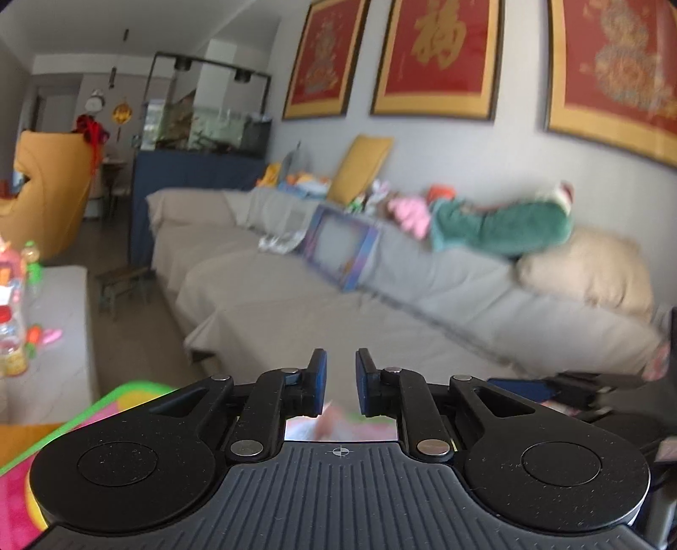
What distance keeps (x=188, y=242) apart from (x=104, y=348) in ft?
2.171

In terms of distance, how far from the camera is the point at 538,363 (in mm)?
774

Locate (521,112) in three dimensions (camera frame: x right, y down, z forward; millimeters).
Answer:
(702, -642, 956)

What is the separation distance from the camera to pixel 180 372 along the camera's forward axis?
114.3 centimetres

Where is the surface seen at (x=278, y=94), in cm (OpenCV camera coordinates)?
(-48.2, -145.0, 217.3)

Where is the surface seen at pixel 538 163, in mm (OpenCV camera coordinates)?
(726, -420, 937)

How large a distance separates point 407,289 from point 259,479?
1.118m

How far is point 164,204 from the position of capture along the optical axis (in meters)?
1.677

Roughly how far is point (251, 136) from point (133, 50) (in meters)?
3.333

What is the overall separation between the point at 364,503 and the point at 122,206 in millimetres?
4197

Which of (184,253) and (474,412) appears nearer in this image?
(474,412)

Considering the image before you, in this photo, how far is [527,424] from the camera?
0.203ft

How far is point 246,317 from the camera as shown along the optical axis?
888mm

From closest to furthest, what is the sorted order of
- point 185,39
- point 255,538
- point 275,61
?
point 255,538 → point 275,61 → point 185,39

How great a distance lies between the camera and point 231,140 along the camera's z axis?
2.224 m

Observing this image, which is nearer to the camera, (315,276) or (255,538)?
(255,538)

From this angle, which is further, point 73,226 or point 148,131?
point 148,131

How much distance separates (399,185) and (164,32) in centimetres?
385.3

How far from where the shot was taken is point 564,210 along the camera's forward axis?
0.714 metres

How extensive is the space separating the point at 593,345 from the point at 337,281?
0.953 metres

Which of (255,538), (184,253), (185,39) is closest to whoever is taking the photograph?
(255,538)

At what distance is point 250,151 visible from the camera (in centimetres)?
230.6

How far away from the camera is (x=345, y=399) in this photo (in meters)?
0.582
